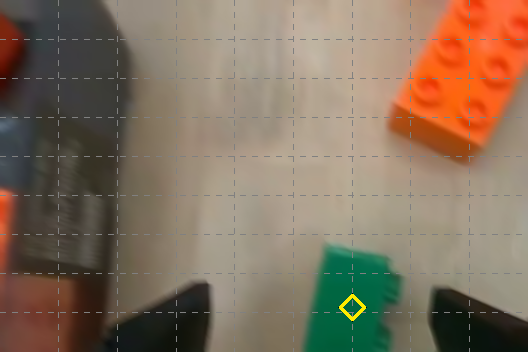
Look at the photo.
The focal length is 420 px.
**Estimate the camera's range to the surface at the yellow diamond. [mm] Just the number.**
116

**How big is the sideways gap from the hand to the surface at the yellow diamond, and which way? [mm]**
right 7

